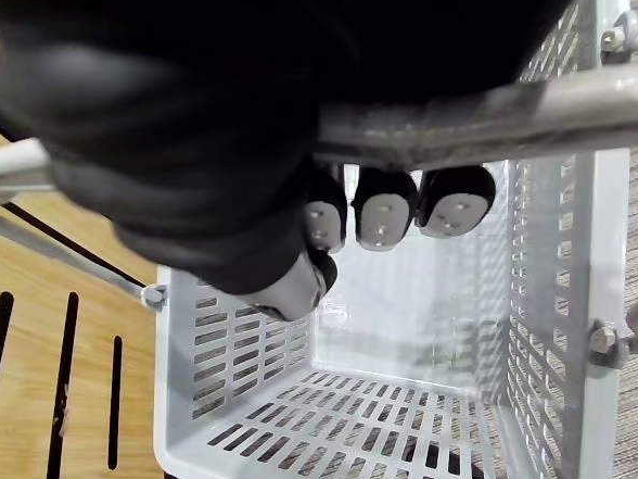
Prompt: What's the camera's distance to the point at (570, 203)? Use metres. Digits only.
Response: 0.170

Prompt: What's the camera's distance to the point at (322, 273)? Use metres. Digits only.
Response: 0.109

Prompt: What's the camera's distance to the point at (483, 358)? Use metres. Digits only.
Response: 0.333

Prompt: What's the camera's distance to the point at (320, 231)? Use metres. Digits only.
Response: 0.099

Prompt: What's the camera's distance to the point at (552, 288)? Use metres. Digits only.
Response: 0.176

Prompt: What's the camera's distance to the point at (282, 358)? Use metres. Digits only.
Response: 0.343

